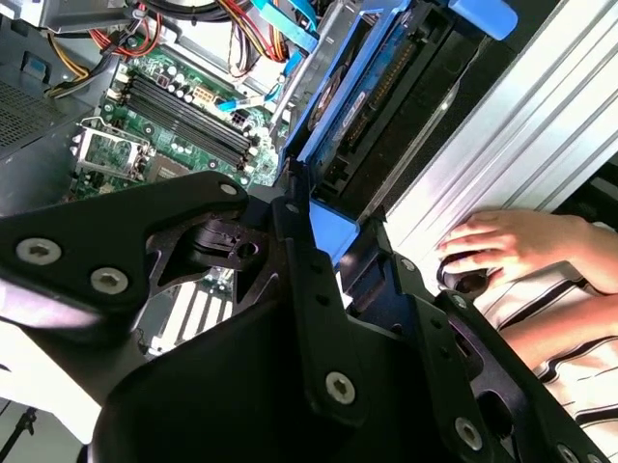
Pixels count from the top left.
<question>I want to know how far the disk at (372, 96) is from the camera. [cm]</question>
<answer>Approx. 13.0 cm</answer>
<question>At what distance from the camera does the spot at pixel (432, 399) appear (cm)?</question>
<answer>Approx. 7.2 cm</answer>
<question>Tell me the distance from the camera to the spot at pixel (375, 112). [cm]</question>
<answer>Approx. 13.2 cm</answer>
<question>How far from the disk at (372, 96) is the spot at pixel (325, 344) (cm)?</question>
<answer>Approx. 9.1 cm</answer>
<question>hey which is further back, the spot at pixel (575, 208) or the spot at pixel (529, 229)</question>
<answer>The spot at pixel (575, 208)</answer>
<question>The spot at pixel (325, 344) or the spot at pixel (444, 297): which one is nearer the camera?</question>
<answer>The spot at pixel (325, 344)</answer>
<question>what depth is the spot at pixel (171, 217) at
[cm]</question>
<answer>Approx. 8.7 cm</answer>
